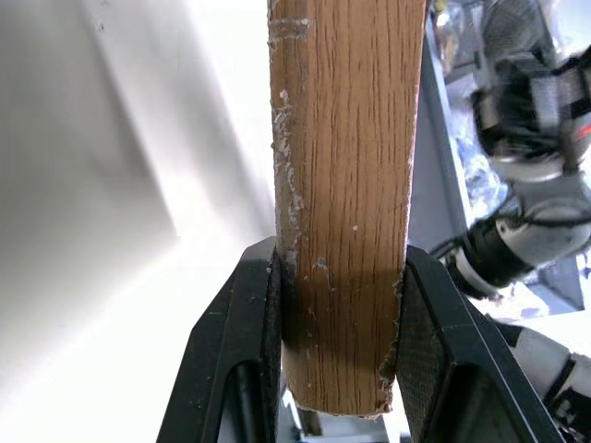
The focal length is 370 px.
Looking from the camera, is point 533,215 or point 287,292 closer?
point 287,292

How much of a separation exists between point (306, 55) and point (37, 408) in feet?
0.391

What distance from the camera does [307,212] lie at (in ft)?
0.239

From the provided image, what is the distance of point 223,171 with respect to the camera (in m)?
0.253

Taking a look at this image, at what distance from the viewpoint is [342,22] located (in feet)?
0.214

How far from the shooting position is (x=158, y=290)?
0.534ft

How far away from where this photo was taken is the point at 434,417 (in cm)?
6.3

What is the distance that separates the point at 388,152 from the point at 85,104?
0.117 m

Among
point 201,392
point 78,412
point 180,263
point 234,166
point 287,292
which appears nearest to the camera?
point 201,392

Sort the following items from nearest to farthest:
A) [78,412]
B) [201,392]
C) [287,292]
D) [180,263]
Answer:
[201,392], [287,292], [78,412], [180,263]

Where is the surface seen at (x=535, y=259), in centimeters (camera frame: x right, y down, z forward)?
(20.0, 3.1, 30.2)

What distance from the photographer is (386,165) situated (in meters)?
0.070

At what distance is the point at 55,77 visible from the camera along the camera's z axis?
0.121 m

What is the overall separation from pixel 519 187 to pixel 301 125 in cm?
26.5

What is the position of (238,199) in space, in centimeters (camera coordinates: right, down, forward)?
(-4.2, -1.7, 27.1)

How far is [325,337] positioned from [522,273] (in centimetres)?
30.5

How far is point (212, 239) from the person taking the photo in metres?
0.221

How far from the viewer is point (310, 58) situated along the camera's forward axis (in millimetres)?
66

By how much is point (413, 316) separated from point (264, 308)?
30 millimetres

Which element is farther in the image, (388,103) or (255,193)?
(255,193)

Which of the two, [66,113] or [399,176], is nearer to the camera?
[399,176]

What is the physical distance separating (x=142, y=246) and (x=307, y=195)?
112mm

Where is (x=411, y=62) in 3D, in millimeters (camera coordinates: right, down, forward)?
(21, -30, 67)
